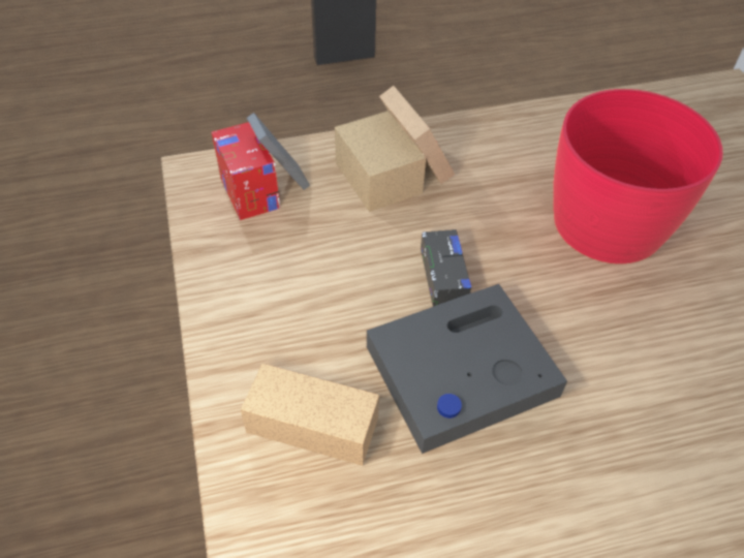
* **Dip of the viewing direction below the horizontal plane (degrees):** 51
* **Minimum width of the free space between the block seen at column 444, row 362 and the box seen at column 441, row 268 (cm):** 0.9
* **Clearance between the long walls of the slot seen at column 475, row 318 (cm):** 2.0
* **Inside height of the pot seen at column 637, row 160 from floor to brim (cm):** 15.5
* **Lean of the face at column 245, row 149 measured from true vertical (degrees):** 90
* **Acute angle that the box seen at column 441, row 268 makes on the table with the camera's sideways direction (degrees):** 83
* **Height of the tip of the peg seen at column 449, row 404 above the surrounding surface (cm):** 0.8
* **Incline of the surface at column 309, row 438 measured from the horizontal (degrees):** 90
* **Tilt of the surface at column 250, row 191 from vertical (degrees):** 0
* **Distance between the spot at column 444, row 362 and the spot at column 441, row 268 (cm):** 14.3
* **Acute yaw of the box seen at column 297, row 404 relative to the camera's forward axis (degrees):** 75
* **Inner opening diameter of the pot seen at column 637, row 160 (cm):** 19.0
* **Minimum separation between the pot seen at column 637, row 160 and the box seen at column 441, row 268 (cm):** 14.2
